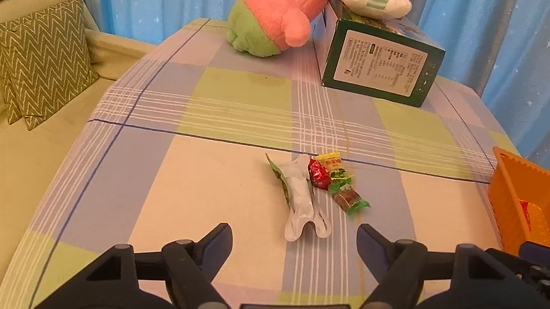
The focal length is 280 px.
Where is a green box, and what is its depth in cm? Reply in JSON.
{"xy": [388, 59], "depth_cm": 44.3}
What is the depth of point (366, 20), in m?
0.42
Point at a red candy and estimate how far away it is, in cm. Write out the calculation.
Location: (318, 174)
Opposite edges: (308, 166), (329, 184)
Size in the image = √((329 − 308)² + (184 − 166)²) = 28 px
Actual size ≈ 3.1 cm
Distance from the camera = focal length × actual size ÷ size in the image = 280 × 3.1 ÷ 28 = 31.0 cm
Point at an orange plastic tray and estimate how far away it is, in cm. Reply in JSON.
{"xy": [533, 204], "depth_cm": 37.9}
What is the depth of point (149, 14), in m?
0.92
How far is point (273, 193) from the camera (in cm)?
30.0
